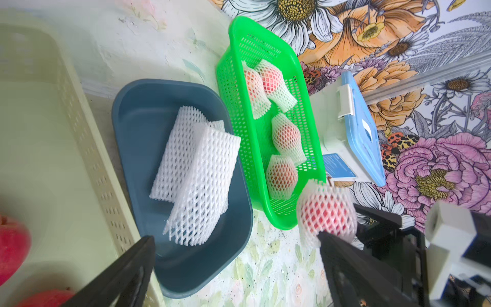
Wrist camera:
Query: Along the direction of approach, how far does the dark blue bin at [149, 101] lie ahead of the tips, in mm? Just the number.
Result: 186
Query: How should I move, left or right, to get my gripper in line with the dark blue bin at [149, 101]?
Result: left
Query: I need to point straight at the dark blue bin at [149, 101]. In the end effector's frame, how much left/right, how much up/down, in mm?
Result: left 130, up 33
